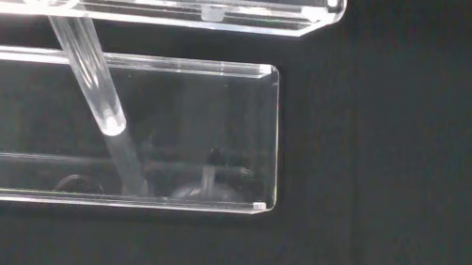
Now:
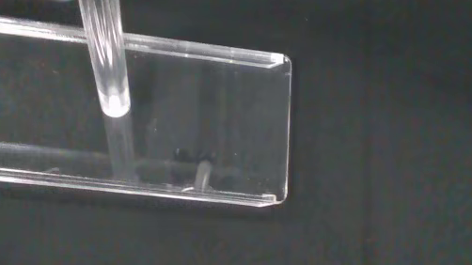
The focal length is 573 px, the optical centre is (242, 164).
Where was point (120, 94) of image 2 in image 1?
[115, 115]
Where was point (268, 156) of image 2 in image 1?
[259, 164]
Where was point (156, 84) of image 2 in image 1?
[151, 100]
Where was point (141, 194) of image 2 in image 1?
[140, 207]
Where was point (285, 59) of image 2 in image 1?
[273, 69]
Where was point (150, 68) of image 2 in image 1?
[146, 84]
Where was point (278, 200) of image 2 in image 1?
[268, 207]
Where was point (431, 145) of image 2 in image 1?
[419, 145]
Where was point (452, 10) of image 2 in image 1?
[442, 7]
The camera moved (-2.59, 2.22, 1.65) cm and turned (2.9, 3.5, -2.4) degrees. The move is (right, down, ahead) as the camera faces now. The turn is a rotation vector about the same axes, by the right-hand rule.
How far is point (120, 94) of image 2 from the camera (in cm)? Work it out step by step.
In image 1: (115, 115)
Lens distortion: small
Without the rotation = (115, 115) rotated by (-2.9, -3.5, 2.4) degrees = (80, 138)
Shift in y = 138 - 94 = 44 px
Pixels from centre = 138 - 164 = -26 px
Depth = (focal length * move down - pixels from centre * move ahead) / shift = (573 * 2.22 - (-26) * 1.65) / 44 = (1272.06 - (-42.9)) / 44 = 1314.96 / 44 = 29.9 cm
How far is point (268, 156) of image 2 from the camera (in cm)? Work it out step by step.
In image 1: (259, 164)
Lens distortion: small
Without the rotation = (259, 164) rotated by (-2.9, -3.5, 2.4) degrees = (223, 193)
Shift in x = 223 - 268 = -45 px
Pixels from centre = 223 - 242 = -19 px
Depth = (focal length * move right - pixels from centre * move ahead) / shift = (573 * (-2.59) - (-19) * 1.65) / (-45) = (-1484.07 - (-31.35)) / (-45) = -1452.72 / (-45) = 32.3 cm
